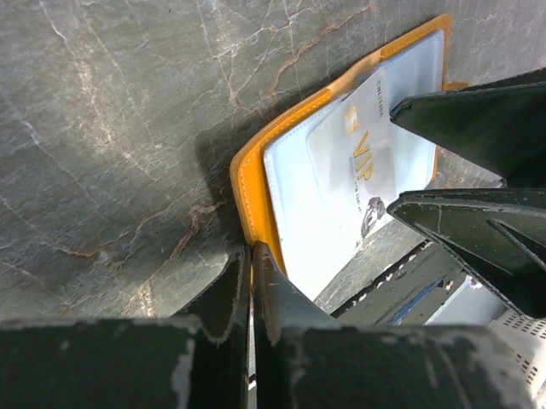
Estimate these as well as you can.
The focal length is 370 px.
What's the along-axis gap between the gripper tips and the orange cover located at (249, 183)? I need it in cm. Digits only. 1.0
